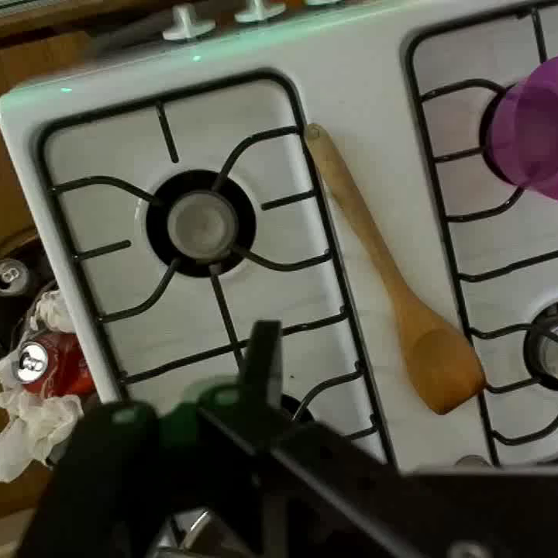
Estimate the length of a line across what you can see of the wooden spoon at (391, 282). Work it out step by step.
Real size ≈ 29.7 cm
Opposite edges: (305, 138), (463, 401)
Size in pixels = sqrt((463 - 305)^2 + (401 - 138)^2) = 307 px
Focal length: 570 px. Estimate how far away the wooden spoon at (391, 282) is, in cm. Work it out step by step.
Depth = focal length * real size / size in pixels = 570 * 29.7 / 307 = 55.1 cm
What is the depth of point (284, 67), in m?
0.504
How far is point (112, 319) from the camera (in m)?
0.520
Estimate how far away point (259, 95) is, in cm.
51.1
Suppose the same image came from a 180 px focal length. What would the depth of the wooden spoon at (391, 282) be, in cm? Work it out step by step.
Depth = focal length * real size / size in pixels = 180 * 29.7 / 307 = 17.4 cm
